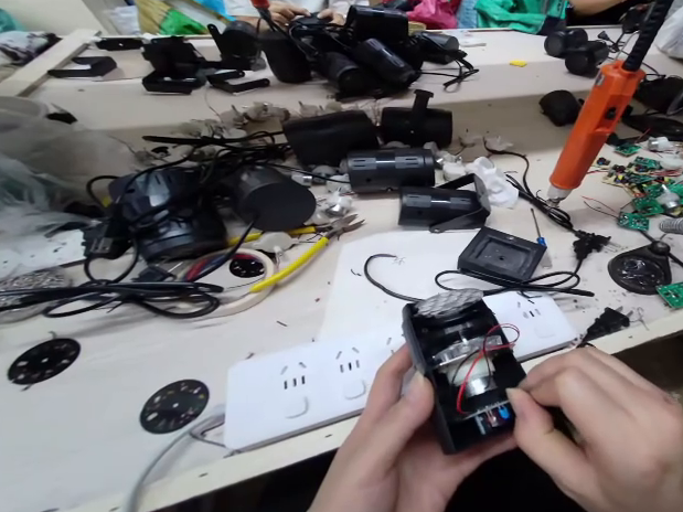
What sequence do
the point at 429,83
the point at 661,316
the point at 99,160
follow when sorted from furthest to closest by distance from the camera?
the point at 429,83, the point at 99,160, the point at 661,316

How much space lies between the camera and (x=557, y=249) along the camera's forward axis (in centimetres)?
36.7

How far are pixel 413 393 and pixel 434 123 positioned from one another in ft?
1.561

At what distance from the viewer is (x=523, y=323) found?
0.995 feet

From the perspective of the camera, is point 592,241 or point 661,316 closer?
point 661,316

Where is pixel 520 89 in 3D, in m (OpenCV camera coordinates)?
(0.368, -0.482, 0.637)

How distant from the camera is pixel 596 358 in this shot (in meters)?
0.168

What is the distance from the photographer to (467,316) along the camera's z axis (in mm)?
265

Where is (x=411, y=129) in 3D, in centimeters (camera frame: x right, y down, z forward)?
(9.4, -24.7, 49.2)

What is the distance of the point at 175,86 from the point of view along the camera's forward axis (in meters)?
0.773

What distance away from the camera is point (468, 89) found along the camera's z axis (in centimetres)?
65.9

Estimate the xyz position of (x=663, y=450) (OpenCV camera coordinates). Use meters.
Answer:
(0.132, 0.112, 0.130)

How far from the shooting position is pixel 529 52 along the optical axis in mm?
759

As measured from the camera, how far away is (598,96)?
7.97 inches

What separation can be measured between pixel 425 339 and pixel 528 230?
0.840 ft

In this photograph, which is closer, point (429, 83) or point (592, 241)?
point (592, 241)

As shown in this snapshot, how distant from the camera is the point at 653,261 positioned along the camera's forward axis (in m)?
0.324

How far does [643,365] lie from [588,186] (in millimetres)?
846

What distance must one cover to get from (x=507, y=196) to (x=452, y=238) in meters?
0.111

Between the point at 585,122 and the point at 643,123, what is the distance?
0.469 m

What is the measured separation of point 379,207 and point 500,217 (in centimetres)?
16.1

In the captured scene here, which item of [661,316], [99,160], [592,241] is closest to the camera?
[661,316]
